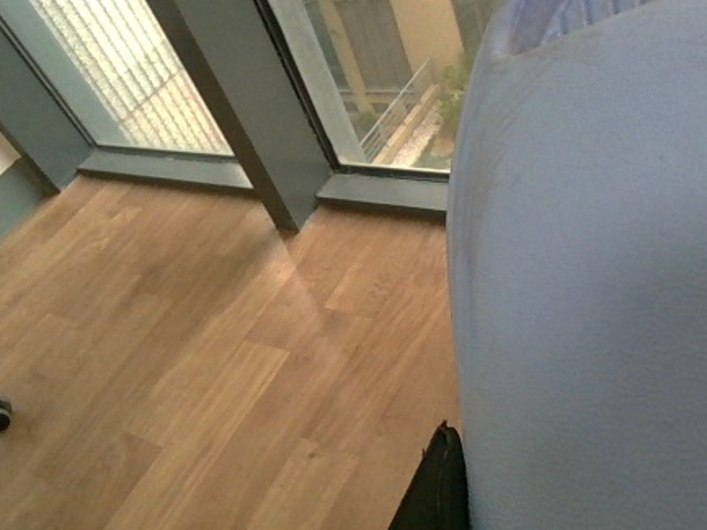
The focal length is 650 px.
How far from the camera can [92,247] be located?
1555mm

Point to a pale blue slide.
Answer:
[691, 320]

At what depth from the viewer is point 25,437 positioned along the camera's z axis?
1.166 meters

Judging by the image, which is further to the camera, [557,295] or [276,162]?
[276,162]

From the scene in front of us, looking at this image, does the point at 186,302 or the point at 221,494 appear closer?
the point at 221,494

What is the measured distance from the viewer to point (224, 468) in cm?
96.7

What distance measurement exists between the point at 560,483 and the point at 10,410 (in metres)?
1.349

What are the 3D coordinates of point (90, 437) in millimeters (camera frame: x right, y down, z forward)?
(-438, 290, 1110)

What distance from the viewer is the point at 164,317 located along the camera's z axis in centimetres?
127.1

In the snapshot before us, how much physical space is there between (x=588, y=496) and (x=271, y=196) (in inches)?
47.54

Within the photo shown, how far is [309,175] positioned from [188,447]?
54.9 cm

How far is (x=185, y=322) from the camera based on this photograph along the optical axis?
48.76 inches

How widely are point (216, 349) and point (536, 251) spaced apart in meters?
1.121

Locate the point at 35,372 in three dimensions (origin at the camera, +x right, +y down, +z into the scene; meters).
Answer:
(-0.607, 0.208, 1.288)

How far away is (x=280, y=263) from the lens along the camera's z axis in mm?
1266

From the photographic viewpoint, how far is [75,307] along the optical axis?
1398 millimetres

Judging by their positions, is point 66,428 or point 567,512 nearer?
point 567,512

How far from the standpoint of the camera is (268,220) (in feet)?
4.526
